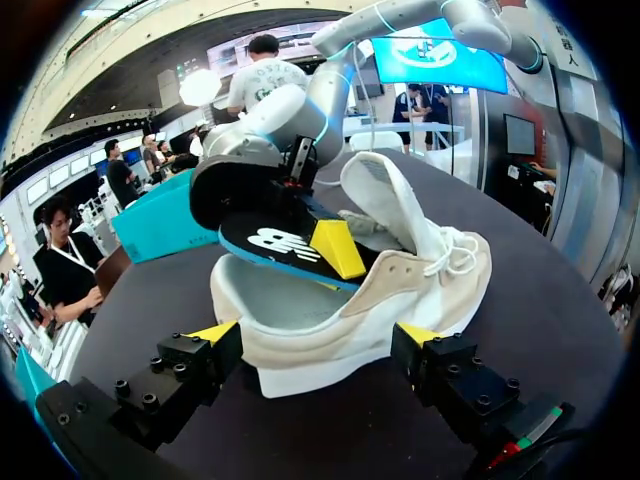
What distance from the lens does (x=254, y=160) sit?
0.175 meters

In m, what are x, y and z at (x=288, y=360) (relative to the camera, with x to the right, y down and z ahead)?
(-0.019, 0.075, 0.122)

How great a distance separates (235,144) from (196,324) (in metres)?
0.238

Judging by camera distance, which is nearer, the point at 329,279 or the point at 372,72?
the point at 329,279

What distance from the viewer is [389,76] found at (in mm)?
1143

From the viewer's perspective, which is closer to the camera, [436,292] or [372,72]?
[436,292]

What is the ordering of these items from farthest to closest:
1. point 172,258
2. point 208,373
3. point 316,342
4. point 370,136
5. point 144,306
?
point 370,136 > point 172,258 > point 144,306 > point 316,342 > point 208,373

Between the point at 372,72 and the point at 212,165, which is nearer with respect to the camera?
the point at 212,165

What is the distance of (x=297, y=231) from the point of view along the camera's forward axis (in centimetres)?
16.3

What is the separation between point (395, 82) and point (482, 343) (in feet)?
5.624

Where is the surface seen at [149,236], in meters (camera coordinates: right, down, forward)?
(-0.396, -0.019, 0.382)

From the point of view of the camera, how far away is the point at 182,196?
347 mm

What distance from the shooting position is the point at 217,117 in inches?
180.38

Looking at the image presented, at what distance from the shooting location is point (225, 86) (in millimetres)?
4367

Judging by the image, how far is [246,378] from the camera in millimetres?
170

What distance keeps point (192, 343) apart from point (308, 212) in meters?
0.115

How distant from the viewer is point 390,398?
13.5cm

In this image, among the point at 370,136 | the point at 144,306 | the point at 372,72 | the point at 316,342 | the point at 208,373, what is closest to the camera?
the point at 208,373

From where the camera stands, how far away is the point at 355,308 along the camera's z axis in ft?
0.382

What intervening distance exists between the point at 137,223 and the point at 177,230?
120 millimetres

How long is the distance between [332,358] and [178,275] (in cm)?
34.7

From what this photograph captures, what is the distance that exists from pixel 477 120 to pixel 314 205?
1919mm

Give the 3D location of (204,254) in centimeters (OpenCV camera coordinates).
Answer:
(-22.8, 2.0, 38.2)
